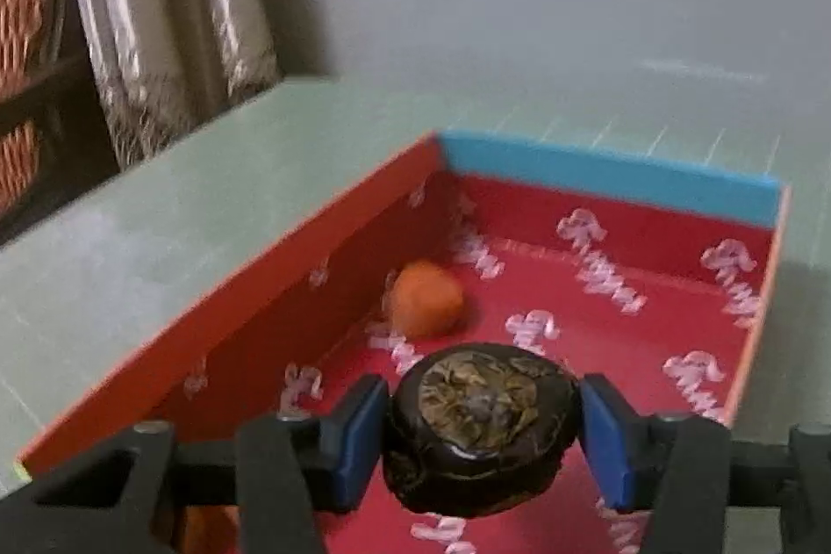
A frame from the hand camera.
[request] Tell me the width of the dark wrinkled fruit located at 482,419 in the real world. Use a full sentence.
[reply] From the image, the width of the dark wrinkled fruit located at 482,419 is estimated at 36mm.
